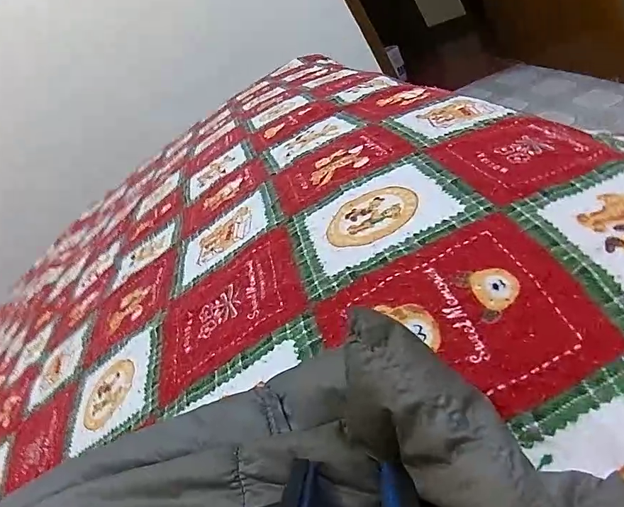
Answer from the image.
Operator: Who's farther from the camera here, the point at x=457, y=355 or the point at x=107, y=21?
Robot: The point at x=107, y=21.
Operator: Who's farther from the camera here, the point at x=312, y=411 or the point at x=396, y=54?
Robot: The point at x=396, y=54.
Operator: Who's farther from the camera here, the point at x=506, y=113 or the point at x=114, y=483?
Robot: The point at x=506, y=113.
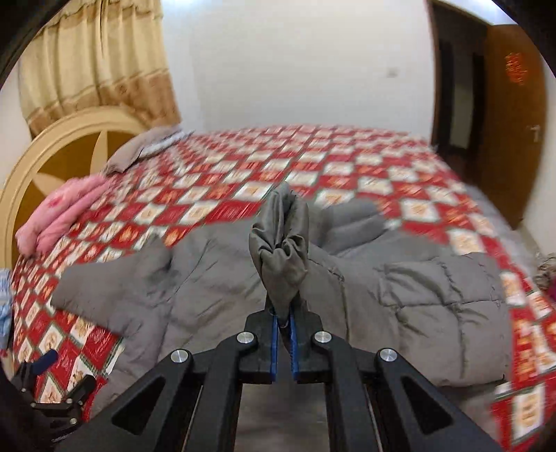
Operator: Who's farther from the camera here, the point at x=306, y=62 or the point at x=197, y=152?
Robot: The point at x=306, y=62.
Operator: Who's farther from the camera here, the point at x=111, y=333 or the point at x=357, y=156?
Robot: The point at x=357, y=156.
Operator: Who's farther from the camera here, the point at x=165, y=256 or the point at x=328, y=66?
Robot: The point at x=328, y=66.
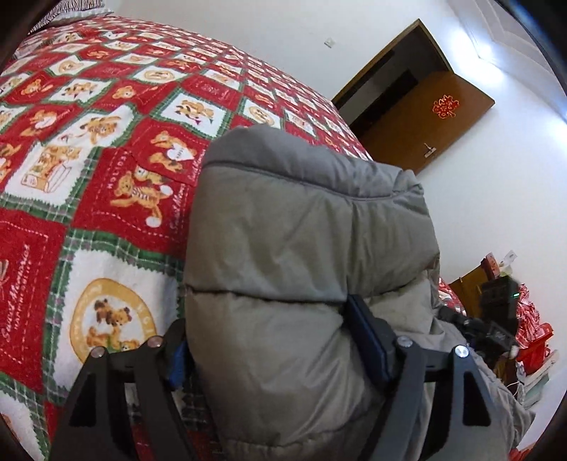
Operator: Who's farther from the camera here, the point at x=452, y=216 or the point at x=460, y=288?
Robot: The point at x=452, y=216.
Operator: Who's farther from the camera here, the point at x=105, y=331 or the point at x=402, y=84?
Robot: The point at x=402, y=84.
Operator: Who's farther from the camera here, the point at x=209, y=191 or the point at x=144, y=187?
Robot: The point at x=144, y=187.
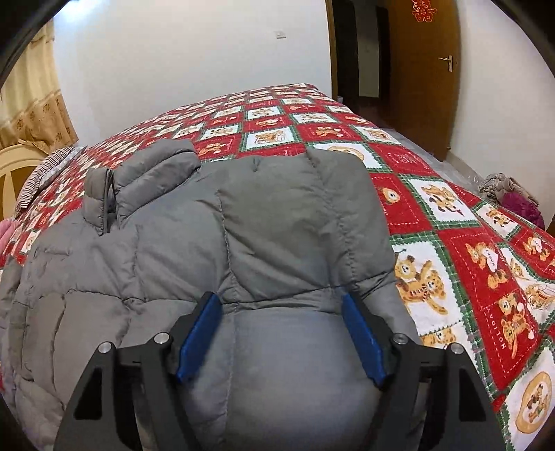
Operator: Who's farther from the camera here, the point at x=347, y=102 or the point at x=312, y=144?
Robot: The point at x=347, y=102.
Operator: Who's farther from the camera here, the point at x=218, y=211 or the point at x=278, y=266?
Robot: The point at x=218, y=211.
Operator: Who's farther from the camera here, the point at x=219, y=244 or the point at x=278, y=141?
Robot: The point at x=278, y=141.
